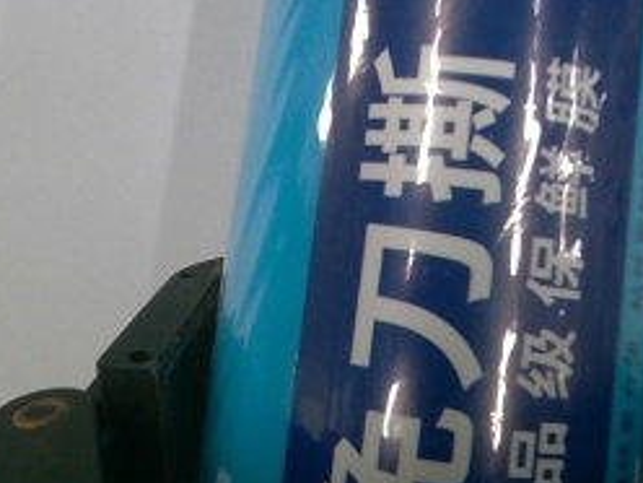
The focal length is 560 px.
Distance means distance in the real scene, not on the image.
Query: What distance separates pixel (154, 27) from pixel (110, 333)? Use a full sentence.
Result: distance from pixel (154, 27) to pixel (110, 333) is roughly 65 mm
Query: I need the depth offset of pixel (154, 27) relative to pixel (579, 164), please. Use a full sentence.
Result: Pixel (154, 27) is farther from the camera than pixel (579, 164) by 73 mm.
Query: Report the depth value at pixel (19, 118). Use a full sentence.
Result: Pixel (19, 118) has a depth from the camera of 127 mm.
Query: How far is it from pixel (579, 164) over to pixel (19, 118)? Use a full sentence.
Result: The 3D distance between pixel (579, 164) and pixel (19, 118) comes to 119 mm.
Query: Where along the depth axis is pixel (213, 203), counting from the camera? Use a full sentence.
Result: The z-distance from the camera to pixel (213, 203) is 118 mm.
